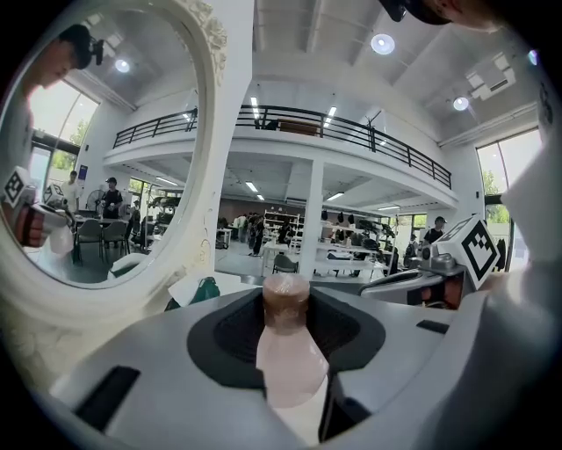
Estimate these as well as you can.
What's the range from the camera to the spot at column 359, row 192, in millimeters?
Depth: 3691 mm.

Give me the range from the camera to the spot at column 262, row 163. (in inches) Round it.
I'd estimate 115 in.

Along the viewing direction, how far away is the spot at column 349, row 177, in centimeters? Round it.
The spot at column 349, row 177 sits about 299 cm away.

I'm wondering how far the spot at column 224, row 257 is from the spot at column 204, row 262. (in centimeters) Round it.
381 cm

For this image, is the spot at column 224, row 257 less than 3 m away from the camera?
no

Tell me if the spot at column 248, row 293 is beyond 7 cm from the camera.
yes

